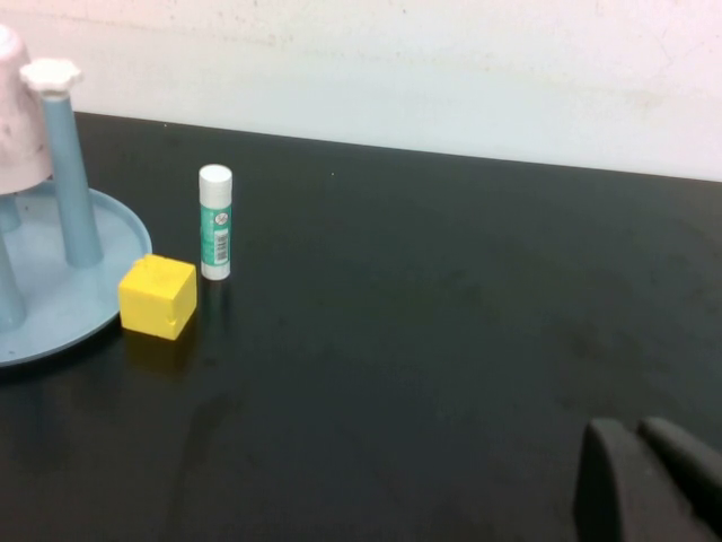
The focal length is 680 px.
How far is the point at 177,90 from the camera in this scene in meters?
0.560

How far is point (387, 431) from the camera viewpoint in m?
0.357

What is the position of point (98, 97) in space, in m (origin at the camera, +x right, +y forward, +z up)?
(-0.207, 0.561, 0.149)

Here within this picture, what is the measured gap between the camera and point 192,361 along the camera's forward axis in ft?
1.223

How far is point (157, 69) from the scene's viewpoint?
21.57 inches

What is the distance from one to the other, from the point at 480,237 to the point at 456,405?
0.546 feet

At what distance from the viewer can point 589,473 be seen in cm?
10.9

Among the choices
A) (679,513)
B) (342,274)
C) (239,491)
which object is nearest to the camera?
(679,513)

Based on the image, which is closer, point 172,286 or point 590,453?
point 590,453

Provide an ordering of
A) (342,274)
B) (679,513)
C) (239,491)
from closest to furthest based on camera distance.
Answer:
(679,513)
(239,491)
(342,274)

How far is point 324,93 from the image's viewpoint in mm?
566

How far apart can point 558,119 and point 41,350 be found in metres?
0.447

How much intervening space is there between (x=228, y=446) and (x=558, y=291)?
0.834ft

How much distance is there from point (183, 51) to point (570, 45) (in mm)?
306

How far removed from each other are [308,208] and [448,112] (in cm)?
16.5

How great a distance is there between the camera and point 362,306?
0.428m

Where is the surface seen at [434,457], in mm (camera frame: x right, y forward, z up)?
(42, 349, -92)

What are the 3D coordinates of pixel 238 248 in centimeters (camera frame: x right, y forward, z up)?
(-7.5, 45.4, 2.0)

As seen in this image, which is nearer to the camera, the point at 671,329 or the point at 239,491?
the point at 239,491

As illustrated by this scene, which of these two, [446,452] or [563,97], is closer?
[446,452]

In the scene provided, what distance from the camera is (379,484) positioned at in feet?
1.090

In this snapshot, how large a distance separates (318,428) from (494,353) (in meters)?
0.125

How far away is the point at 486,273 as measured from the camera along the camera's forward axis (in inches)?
18.65
